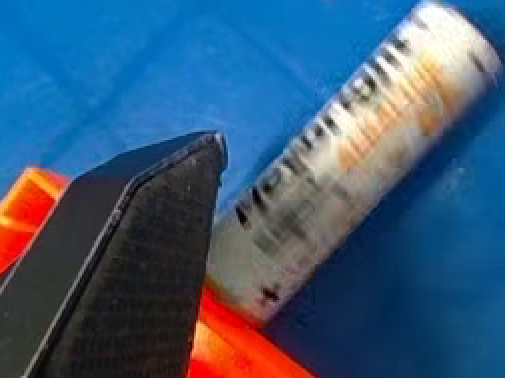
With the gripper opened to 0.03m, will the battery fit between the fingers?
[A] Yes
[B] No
[A] Yes
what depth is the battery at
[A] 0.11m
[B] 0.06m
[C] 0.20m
[A] 0.11m
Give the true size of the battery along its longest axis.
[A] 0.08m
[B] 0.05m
[B] 0.05m
